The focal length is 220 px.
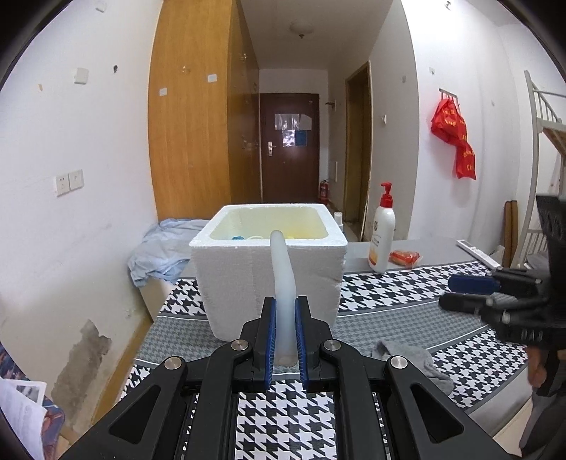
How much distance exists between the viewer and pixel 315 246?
0.227 metres

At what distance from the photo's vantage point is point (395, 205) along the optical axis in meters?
1.596

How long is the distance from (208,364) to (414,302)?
0.411 m

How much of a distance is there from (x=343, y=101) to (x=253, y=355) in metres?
3.248

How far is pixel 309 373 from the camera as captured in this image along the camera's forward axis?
0.069 meters

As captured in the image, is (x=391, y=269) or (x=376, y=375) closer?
(x=376, y=375)

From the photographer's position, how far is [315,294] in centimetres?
25.4

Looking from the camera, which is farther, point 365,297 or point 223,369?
point 365,297

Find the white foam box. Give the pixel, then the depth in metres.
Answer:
[247, 283], 0.245 metres

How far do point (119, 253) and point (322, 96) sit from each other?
3.823 meters

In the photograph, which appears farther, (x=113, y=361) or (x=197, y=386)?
(x=113, y=361)

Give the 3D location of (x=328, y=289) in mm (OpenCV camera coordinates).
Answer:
(52, 51, 251)

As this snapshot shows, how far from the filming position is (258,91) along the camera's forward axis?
306.5 centimetres

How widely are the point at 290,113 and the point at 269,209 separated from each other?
3694 millimetres

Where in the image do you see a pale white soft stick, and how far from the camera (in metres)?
(281,265), 0.146 metres

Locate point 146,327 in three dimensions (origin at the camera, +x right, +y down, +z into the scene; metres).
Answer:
(-0.915, 0.541, 1.160)

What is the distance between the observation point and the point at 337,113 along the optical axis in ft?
9.172

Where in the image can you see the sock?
(413, 357)

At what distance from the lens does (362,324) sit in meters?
0.327

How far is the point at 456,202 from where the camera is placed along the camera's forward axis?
1321mm
